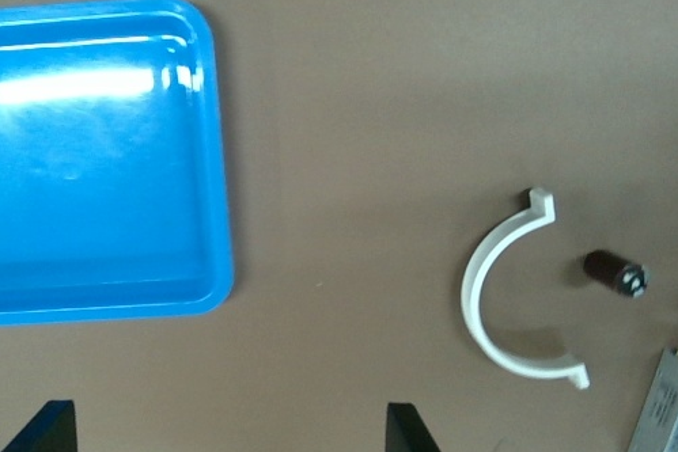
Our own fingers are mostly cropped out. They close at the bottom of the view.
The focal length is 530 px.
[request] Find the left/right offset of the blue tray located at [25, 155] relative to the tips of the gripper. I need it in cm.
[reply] left 20.0
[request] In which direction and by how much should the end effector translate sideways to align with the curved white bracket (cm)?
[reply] right 24.9
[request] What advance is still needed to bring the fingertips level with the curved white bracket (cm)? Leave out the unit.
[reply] 29.7
